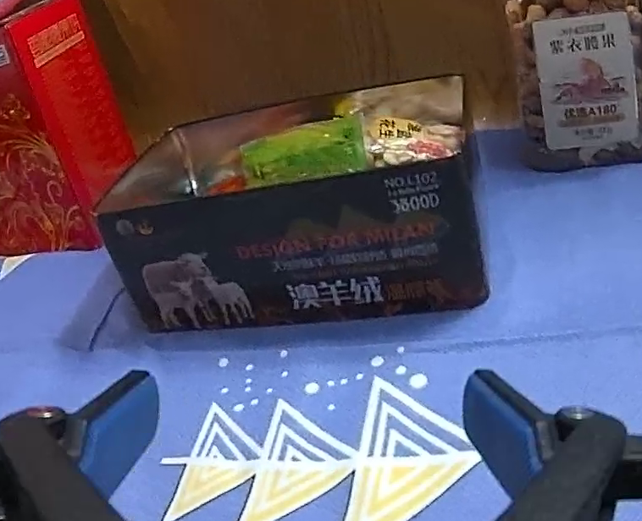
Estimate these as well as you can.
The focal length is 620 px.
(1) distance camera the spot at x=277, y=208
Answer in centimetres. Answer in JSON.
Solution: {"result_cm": 30.5}
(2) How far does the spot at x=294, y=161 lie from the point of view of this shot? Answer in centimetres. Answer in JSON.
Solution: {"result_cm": 34.8}
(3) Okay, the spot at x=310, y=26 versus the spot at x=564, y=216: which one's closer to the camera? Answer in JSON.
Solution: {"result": "spot at x=564, y=216"}
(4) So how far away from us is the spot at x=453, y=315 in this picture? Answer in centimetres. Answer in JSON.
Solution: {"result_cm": 31.8}
